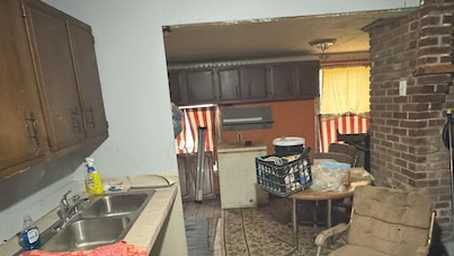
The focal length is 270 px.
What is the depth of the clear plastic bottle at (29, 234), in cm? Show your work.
Endpoints: (28, 214), (30, 250)
Physical size ≈ 19.4 cm
Size in the image = √((30 − 28)² + (250 − 214)²) = 36 px
Depth = focal length × physical size ÷ size in the image = 270 × 19.4 ÷ 36 = 145.5 cm
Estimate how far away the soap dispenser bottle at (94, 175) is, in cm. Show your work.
Endpoints: (87, 157), (96, 196)
Physical size ≈ 31.5 cm
Size in the image = √((96 − 87)² + (196 − 157)²) = 40 px
Depth = focal length × physical size ÷ size in the image = 270 × 31.5 ÷ 40 = 212.6 cm
